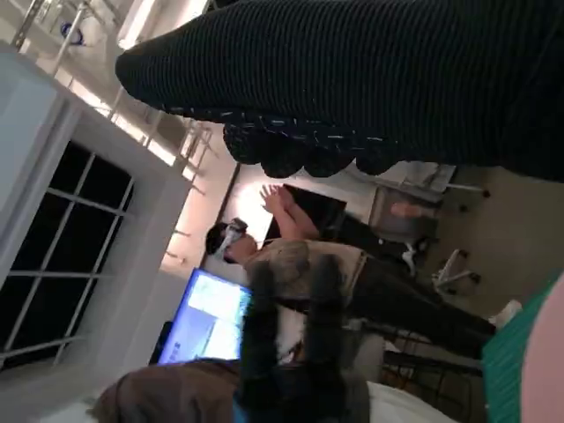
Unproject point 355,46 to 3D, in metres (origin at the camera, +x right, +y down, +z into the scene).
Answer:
(0.014, -0.031, 0.066)

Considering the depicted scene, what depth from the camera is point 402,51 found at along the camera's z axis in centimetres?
6.3

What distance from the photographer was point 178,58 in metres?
0.079

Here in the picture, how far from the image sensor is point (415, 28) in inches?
2.42

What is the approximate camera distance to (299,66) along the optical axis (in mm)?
70

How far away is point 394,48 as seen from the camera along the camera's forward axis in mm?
63

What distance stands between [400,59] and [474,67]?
0.012 meters

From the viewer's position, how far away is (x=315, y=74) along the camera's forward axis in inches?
2.72

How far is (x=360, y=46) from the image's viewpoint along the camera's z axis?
0.066 m

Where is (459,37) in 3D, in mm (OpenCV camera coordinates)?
(30, -29, 59)

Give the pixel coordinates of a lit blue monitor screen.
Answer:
(207, 318)

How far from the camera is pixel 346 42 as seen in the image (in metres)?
0.067
